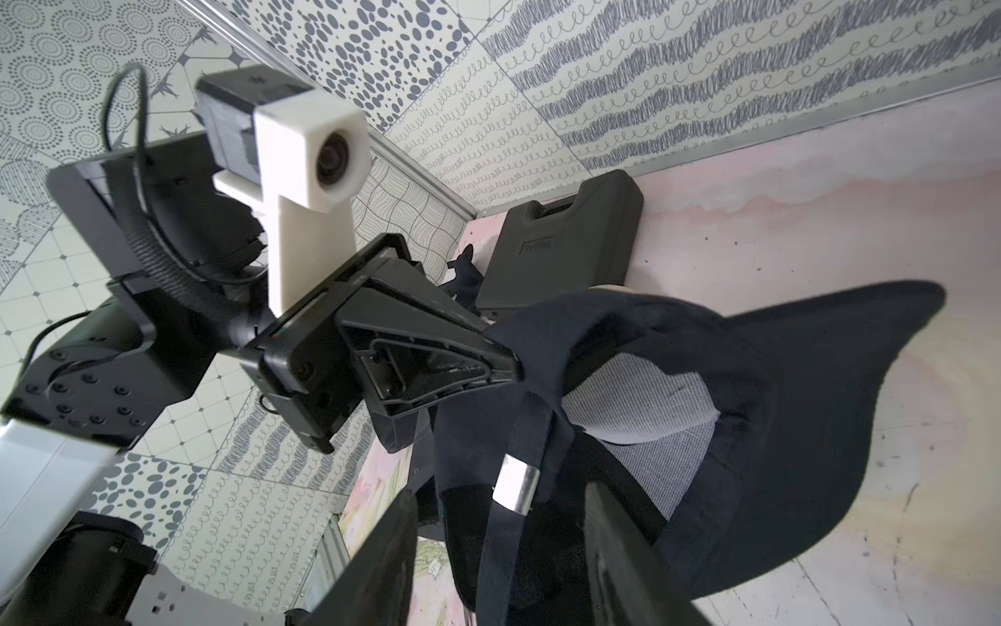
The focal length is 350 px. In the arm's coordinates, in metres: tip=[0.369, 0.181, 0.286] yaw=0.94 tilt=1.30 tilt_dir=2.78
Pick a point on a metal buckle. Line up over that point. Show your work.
Metal buckle: at (519, 477)
Going straight down, the gripper lands at: (774, 590)
Error right in the image ~ -0.032 m
Error up in the image ~ 0.025 m
Image right, in the arm's axes = (cos(yaw), sin(yaw)) = (cos(0.94), sin(0.94)) = (0.590, 0.808)
Image up, in the arm's axes = (-sin(yaw), cos(yaw)) = (-0.808, 0.590)
Move = error right * image right + error up * image up = -0.032 * (0.590, 0.808) + 0.025 * (-0.808, 0.590) = (-0.039, -0.011) m
New position = tip + move = (0.369, 0.181) + (-0.039, -0.011) = (0.330, 0.170) m
Length of the move = sqrt((-0.039)**2 + (-0.011)**2) = 0.041 m
Lined up already (within 0.02 m)? 0.041 >= 0.02, so no
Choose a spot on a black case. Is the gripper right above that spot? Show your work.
Black case: at (564, 244)
Going straight down, the gripper lands at: (774, 590)
Error right in the image ~ -0.068 m
Error up in the image ~ 0.339 m
Image right, in the arm's axes = (cos(yaw), sin(yaw)) = (cos(0.94), sin(0.94)) = (0.590, 0.808)
Image up, in the arm's axes = (-sin(yaw), cos(yaw)) = (-0.808, 0.590)
Move = error right * image right + error up * image up = -0.068 * (0.590, 0.808) + 0.339 * (-0.808, 0.590) = (-0.314, 0.145) m
New position = tip + move = (0.369, 0.181) + (-0.314, 0.145) = (0.055, 0.326) m
Length of the move = sqrt((-0.314)**2 + 0.145**2) = 0.346 m
Lined up (within 0.02 m)? 0.346 >= 0.02, so no
